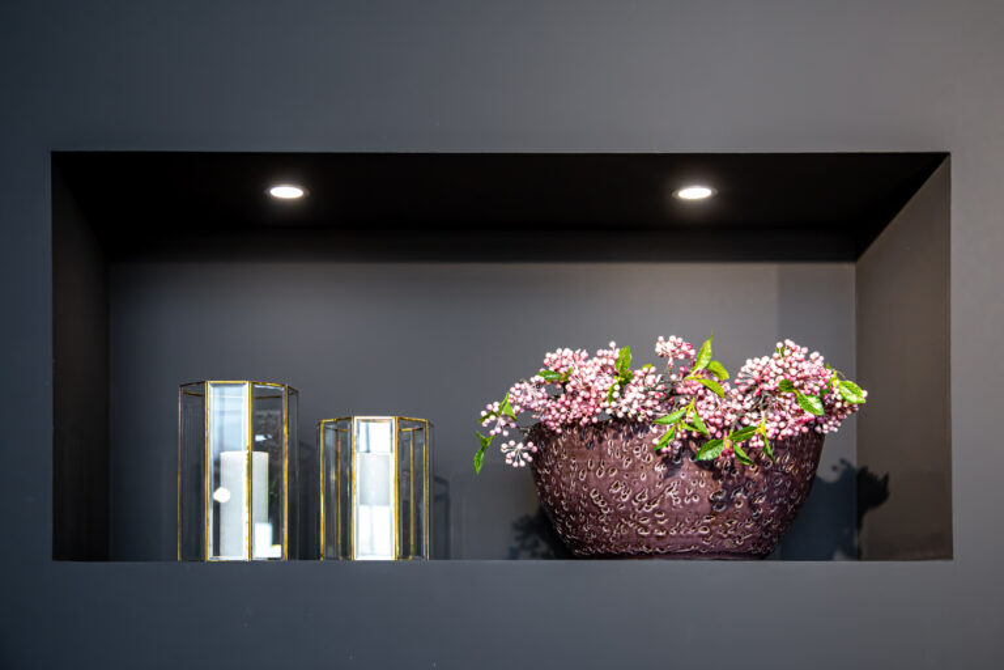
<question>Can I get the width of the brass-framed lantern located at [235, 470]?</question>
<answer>0.13 m</answer>
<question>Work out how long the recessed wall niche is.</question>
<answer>1.07 m</answer>
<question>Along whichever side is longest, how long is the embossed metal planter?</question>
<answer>0.28 m</answer>
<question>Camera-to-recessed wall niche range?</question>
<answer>2.05 m</answer>
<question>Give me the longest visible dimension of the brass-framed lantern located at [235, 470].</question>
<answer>0.19 m</answer>
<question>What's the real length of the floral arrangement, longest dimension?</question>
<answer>0.40 m</answer>
